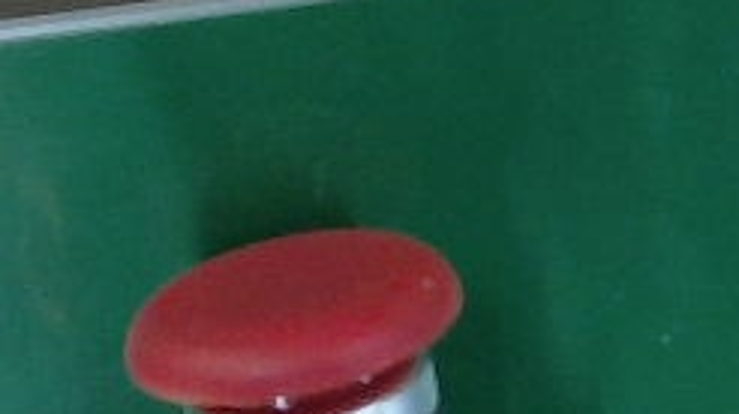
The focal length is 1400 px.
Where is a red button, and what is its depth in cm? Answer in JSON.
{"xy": [292, 319], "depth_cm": 15.7}
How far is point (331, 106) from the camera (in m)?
0.175
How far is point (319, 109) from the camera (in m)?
0.175
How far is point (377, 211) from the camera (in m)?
0.178
